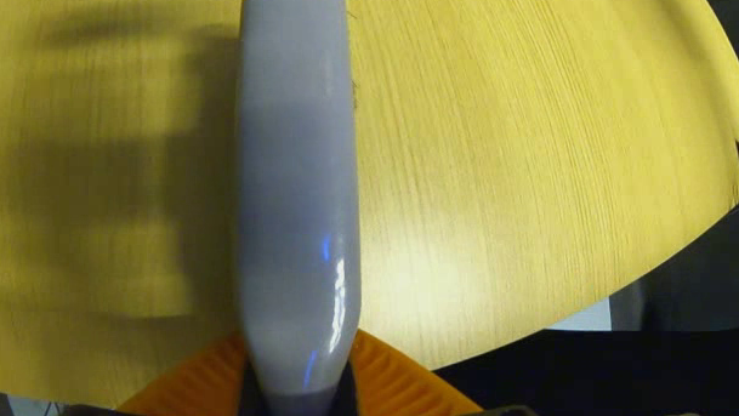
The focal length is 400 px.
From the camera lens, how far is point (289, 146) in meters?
0.10

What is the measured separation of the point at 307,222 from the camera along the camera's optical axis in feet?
0.33

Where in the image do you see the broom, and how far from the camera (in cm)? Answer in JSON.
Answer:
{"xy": [297, 171], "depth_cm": 10.2}

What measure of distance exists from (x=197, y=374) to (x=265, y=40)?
0.12 meters

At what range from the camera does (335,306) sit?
0.337 feet

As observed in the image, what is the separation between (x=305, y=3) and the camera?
106mm

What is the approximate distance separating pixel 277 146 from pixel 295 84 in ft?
0.07

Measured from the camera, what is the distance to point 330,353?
0.336 ft

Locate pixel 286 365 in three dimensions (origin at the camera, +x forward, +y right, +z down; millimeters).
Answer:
(99, -21, 51)

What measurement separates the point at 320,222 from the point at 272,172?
2.0 centimetres

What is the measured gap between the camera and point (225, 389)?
9.8 centimetres

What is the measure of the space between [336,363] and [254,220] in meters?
0.05

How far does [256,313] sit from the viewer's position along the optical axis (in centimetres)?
9.9

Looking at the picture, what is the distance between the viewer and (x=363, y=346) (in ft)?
0.43

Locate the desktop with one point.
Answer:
(35,74)

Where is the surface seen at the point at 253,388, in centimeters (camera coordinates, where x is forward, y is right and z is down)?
(10.4, -3.2, 6.4)
